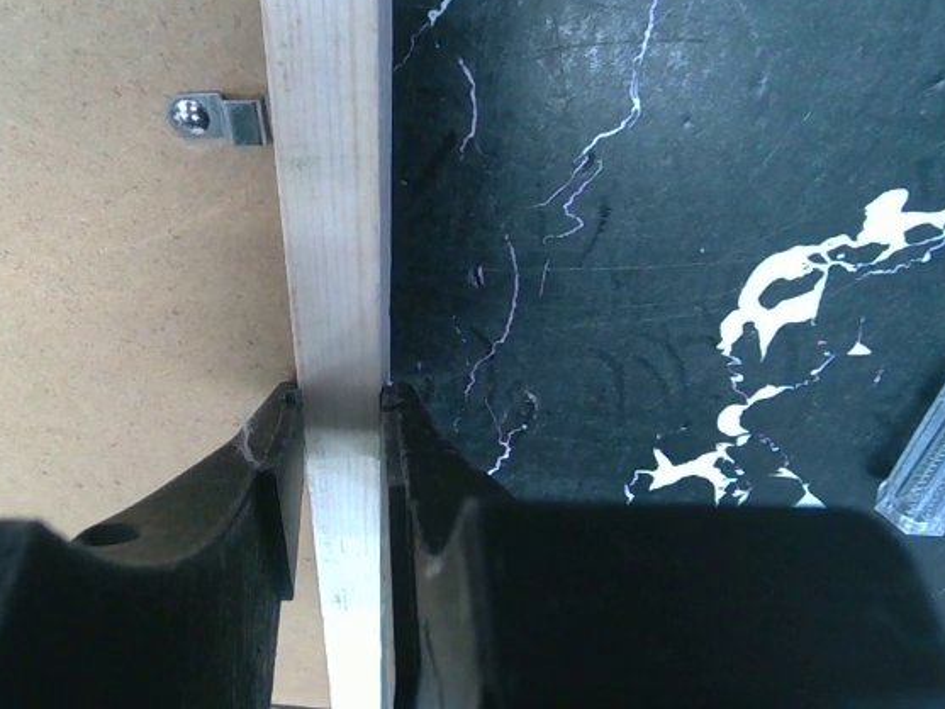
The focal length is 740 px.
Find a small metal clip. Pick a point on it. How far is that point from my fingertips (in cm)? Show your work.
Where the fingertips would meet: at (342, 397), depth ≈ 14.9 cm
Small metal clip: at (207, 116), depth ≈ 12.1 cm
Ahead = object depth - fingertip depth = 12.1 - 14.9 = -2.8 cm
Right of the fingertips ≈ -2.1 cm
Down from the fingertips ≈ -4.9 cm
Distance = √(ahead² + right² + down²) = √((-2.8)² + (-2.1)² + (-4.9)²) = 6.0 cm
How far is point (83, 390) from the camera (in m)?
0.166
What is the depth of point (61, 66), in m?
0.117
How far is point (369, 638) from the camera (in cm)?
19.2
